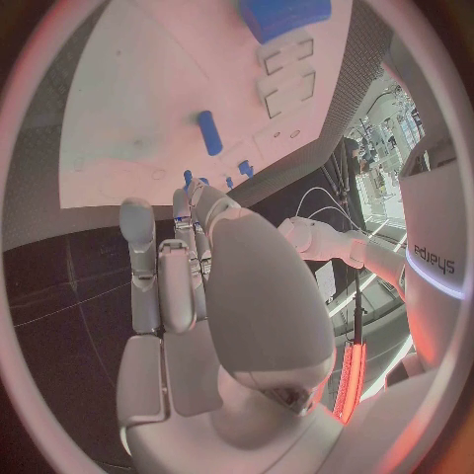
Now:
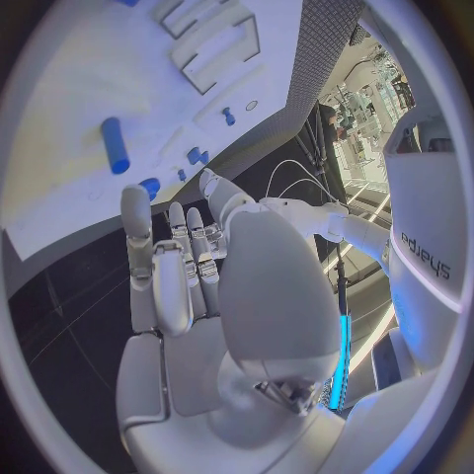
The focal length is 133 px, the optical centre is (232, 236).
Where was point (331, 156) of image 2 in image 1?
[353, 188]
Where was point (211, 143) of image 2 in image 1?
[258, 160]
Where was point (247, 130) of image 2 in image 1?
[286, 155]
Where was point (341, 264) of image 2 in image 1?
[359, 293]
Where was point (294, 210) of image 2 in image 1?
[321, 232]
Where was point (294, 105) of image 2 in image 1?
[326, 137]
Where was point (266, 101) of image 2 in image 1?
[305, 131]
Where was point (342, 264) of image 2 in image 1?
[360, 293]
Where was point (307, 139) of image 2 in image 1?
[332, 170]
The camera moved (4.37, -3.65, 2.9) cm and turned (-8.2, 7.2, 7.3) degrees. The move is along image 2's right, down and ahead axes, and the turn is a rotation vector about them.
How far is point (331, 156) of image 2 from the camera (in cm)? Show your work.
Same point in image 1: (353, 188)
Lens distortion: too large to triangulate
Estimated depth ≈ 111.5 cm
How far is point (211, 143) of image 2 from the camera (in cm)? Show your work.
Same point in image 1: (258, 160)
Lens distortion: too large to triangulate
Estimated depth ≈ 23.8 cm
